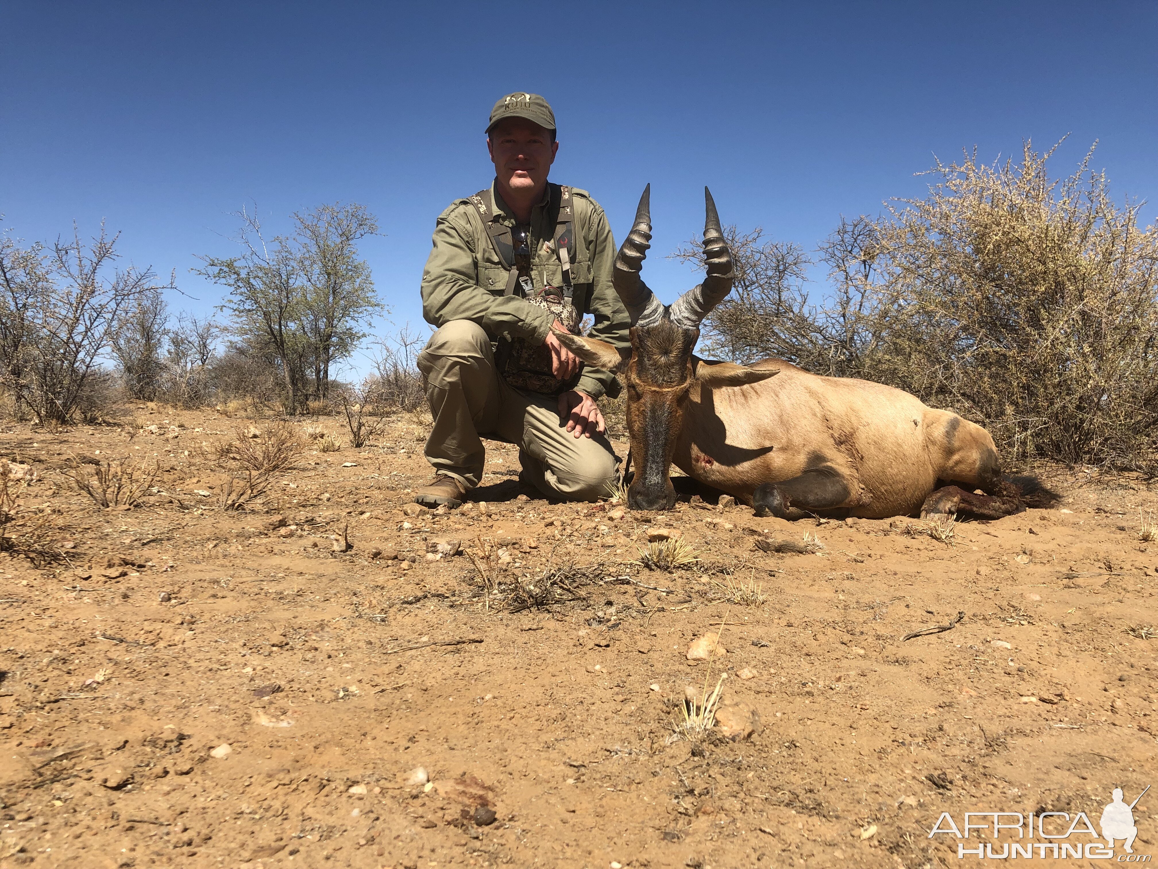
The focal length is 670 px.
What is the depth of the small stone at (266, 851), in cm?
144.6
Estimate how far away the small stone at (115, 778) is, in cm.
162.5
